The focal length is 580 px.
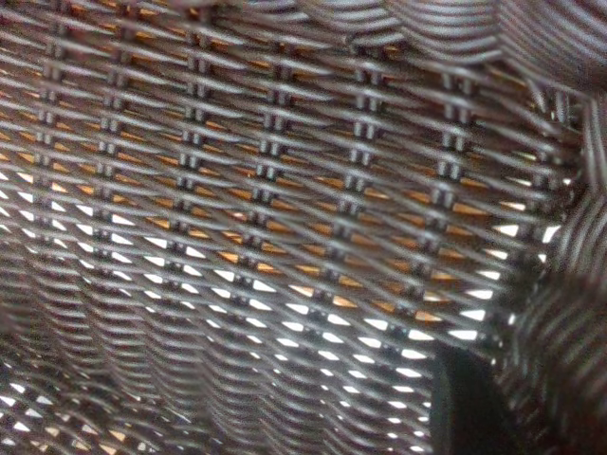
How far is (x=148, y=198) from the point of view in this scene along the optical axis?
168 millimetres

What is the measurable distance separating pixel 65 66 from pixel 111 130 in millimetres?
22

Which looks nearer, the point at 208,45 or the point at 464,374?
the point at 464,374

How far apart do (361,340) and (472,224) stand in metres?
0.04

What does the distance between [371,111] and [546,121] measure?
3.9cm

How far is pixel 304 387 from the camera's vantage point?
16.7cm

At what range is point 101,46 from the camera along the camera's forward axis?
16.3 cm

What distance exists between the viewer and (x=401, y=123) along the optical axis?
13.9 centimetres

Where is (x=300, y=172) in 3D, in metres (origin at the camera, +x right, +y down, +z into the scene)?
(0.000, -0.016, 0.152)

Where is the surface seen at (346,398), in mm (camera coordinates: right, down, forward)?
(13, 46, 161)

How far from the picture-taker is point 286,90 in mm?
145

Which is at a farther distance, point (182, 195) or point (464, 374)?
point (182, 195)

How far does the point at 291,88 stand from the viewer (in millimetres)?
145

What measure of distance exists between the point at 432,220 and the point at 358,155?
0.03 m

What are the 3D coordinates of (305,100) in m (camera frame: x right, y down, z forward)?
(0.002, -0.033, 0.145)

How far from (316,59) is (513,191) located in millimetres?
57

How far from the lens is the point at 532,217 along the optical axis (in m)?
0.13

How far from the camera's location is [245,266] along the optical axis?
0.540 ft

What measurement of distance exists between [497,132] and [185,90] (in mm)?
81

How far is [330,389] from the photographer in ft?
0.54

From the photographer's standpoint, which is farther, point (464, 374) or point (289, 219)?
point (289, 219)
